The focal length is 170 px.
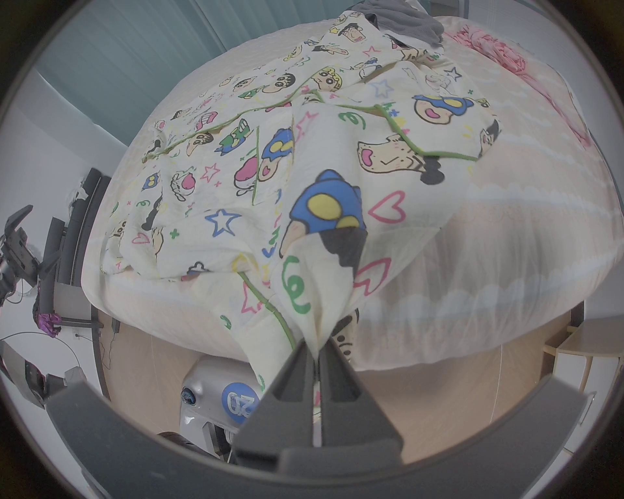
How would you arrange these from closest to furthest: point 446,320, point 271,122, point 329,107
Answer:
point 446,320 → point 329,107 → point 271,122

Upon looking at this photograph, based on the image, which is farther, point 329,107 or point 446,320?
point 329,107

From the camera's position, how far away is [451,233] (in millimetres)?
88

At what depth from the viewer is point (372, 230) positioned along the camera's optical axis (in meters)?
0.091

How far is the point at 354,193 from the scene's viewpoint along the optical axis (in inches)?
3.14

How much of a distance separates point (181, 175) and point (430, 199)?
248 mm

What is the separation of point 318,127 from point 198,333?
0.620ft

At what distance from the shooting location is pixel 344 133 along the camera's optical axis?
0.090m

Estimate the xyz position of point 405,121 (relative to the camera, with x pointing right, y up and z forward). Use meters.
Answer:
(0.068, 0.092, 0.092)

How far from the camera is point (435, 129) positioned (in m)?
0.083

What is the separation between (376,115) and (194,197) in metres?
0.177

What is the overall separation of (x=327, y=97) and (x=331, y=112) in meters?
0.063

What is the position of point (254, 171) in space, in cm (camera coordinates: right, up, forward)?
(-4.7, 6.5, 12.7)

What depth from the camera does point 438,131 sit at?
82 millimetres

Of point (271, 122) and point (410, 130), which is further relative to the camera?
point (271, 122)

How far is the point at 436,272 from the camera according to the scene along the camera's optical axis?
0.087 m

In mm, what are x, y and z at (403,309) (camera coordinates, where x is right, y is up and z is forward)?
(54, -35, 89)

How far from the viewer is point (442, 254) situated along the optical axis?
8.8cm

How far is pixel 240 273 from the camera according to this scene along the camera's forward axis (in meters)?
0.107

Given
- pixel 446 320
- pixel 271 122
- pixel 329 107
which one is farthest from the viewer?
pixel 271 122

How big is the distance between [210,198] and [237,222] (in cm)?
5.3

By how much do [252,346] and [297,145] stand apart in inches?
5.42
